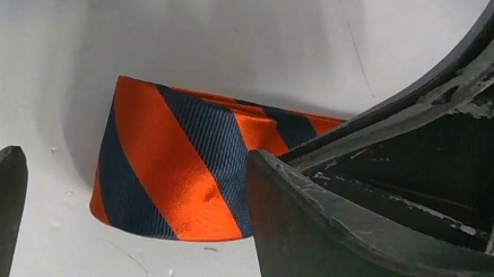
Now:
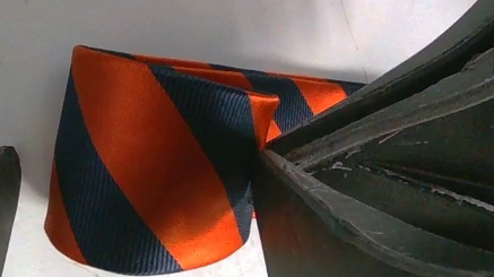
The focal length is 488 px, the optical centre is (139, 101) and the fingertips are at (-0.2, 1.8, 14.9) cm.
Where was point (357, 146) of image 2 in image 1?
[334, 159]
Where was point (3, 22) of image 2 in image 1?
[73, 59]
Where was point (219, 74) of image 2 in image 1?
[240, 106]
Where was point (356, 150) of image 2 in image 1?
[333, 163]
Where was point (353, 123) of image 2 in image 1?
[333, 142]
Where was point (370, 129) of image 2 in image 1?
[343, 145]
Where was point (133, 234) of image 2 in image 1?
[152, 219]
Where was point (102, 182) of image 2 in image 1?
[128, 176]
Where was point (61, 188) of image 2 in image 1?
[100, 180]
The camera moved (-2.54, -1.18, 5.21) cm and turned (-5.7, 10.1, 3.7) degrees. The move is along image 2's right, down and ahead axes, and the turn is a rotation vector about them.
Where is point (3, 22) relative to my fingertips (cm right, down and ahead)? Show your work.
Match in image 1: (73, 59)
Lens distortion: small
Corrected for the turn = (73, 59) rotated by (5.7, -10.1, -3.7) degrees = (-24, 14)
Shift in x = -24 - 3 = -27 px
Pixels from centre = -24 - 139 = -163 px
Depth = (focal length * move right - pixels from centre * move ahead) / shift = (488 * (-2.54) - (-163) * 5.21) / (-27) = (-1239.52 - (-849.23)) / (-27) = -390.29 / (-27) = 14.5 cm
Right of the camera = (x - centre x) * depth / focal length = (3 - 139) * 14.5 / 488 = -4.0 cm
Down from the camera = (y - centre y) * depth / focal length = (22 - 101) * 14.5 / 488 = -2.3 cm
From the fingertips = (right, down, depth) - fingertips = (-4.0, -2.3, 14.5) - (-0.2, 1.8, 14.9) = (-3.8, -4.1, -0.4) cm
Is that point where the fingertips would close? no
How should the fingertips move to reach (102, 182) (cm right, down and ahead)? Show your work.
Match in image 1: (128, 176)
Lens distortion: small
Corrected for the turn = (128, 176) rotated by (5.7, -10.1, -3.7) degrees = (45, 131)
Shift in x = 45 - 102 = -57 px
Pixels from centre = 45 - 139 = -94 px
Depth = (focal length * move right - pixels from centre * move ahead) / shift = (488 * (-2.54) - (-94) * 5.21) / (-57) = (-1239.52 - (-489.74)) / (-57) = -749.78 / (-57) = 13.2 cm
Right of the camera = (x - centre x) * depth / focal length = (102 - 139) * 13.2 / 488 = -1.0 cm
Down from the camera = (y - centre y) * depth / focal length = (182 - 101) * 13.2 / 488 = 2.2 cm
From the fingertips = (right, down, depth) - fingertips = (-1.0, 2.2, 13.2) - (-0.2, 1.8, 14.9) = (-0.8, 0.4, -1.7) cm
Is that point where the fingertips would close? maybe
